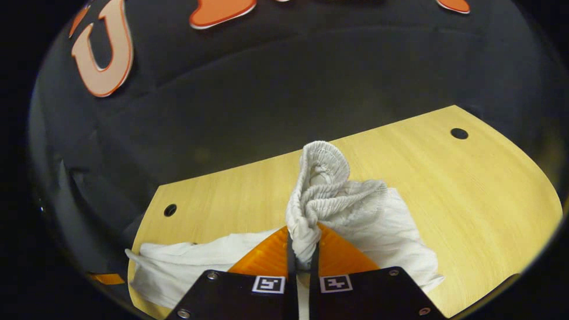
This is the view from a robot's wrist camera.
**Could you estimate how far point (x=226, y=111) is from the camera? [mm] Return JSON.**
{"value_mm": 434}

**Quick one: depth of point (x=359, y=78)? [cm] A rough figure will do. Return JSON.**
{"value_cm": 39}

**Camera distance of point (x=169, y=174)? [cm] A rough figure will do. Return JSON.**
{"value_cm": 60}

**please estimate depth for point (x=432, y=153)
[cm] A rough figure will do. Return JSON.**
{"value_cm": 39}

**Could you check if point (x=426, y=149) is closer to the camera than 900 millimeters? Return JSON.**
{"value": true}

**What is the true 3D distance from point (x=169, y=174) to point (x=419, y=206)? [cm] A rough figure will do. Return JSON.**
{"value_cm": 76}

